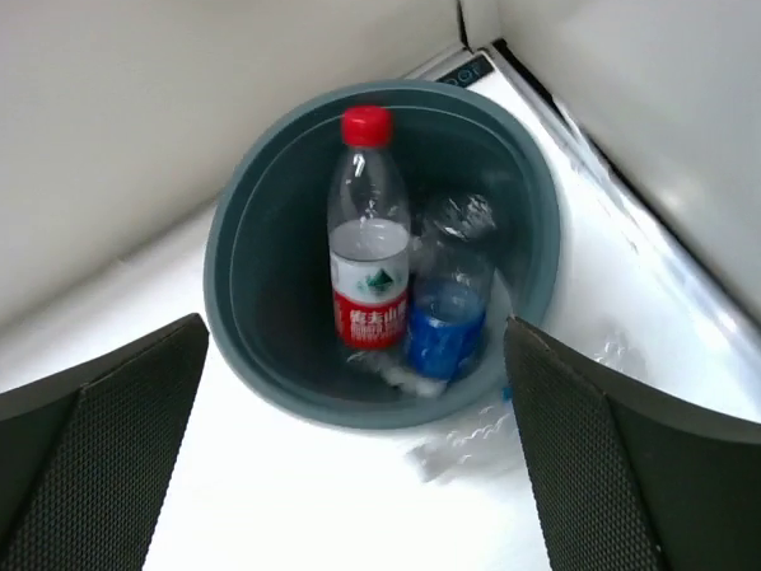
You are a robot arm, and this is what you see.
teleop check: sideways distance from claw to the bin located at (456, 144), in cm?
6.2 centimetres right, roughly.
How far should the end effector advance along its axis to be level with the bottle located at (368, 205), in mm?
It's 183 millimetres.
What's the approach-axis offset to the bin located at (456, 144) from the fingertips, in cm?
21.2 centimetres forward.
